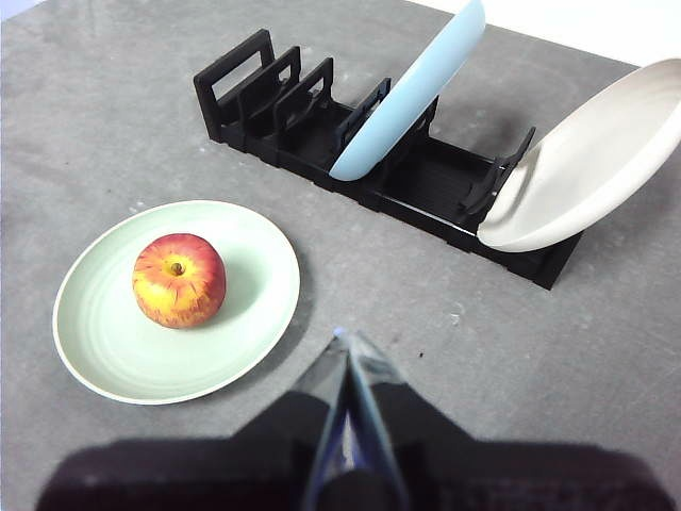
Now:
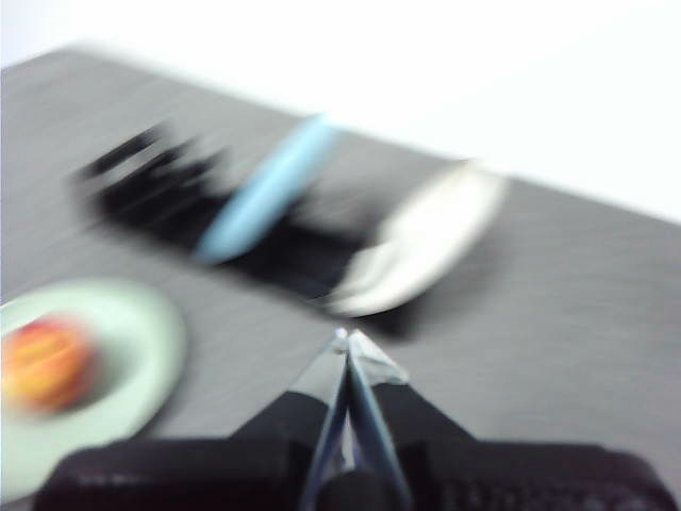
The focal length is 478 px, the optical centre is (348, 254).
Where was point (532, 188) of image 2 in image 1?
out of view
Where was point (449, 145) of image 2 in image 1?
[608, 47]
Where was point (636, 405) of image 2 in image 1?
out of view
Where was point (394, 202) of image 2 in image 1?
[535, 118]
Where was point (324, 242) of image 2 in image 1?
[451, 164]
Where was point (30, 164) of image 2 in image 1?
[146, 70]
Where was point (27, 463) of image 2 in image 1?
[155, 379]
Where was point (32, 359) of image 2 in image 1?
[159, 279]
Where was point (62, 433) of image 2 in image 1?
[187, 352]
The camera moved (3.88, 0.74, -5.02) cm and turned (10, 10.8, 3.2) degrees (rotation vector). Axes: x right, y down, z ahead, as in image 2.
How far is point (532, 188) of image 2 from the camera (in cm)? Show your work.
Match in image 1: out of view, so can't triangulate
Depth ~ 73.1 cm
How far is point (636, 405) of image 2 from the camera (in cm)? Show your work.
Match in image 1: out of view, so can't triangulate
Depth ~ 46.9 cm
